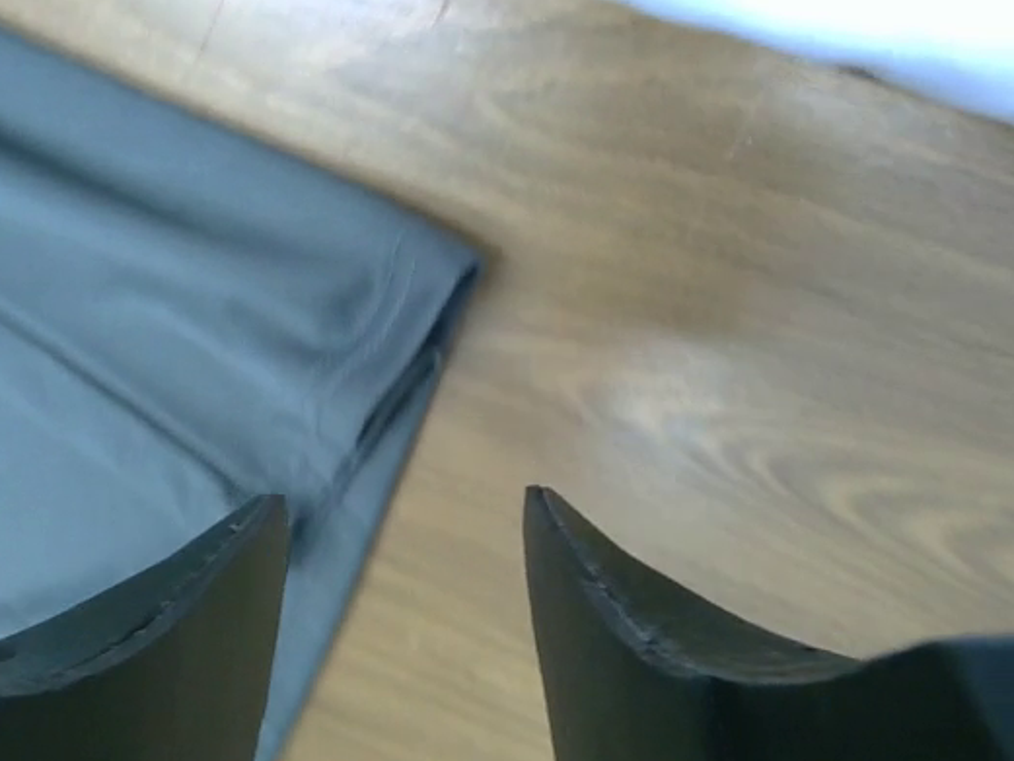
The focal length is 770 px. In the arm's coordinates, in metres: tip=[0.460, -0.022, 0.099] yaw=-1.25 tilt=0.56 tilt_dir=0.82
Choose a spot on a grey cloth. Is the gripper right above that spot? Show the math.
Grey cloth: at (100, 322)
Where the gripper would land: (483, 386)
Gap right in the image ~ -0.120 m
Gap up in the image ~ 0.010 m
Image right, in the arm's axes = (cos(yaw), sin(yaw)) = (cos(-1.25), sin(-1.25)) = (0.315, -0.949)
Image up, in the arm's axes = (-sin(yaw), cos(yaw)) = (0.949, 0.315)
Move = gap right * image right + gap up * image up = -0.120 * (0.315, -0.949) + 0.010 * (0.949, 0.315) = (-0.028, 0.117) m
Target = tip + move = (0.460, -0.022) + (-0.028, 0.117) = (0.432, 0.095) m
Length of the move = sqrt((-0.028)**2 + 0.117**2) = 0.120 m
Lined up (within 0.02 m)? 0.120 >= 0.02, so no
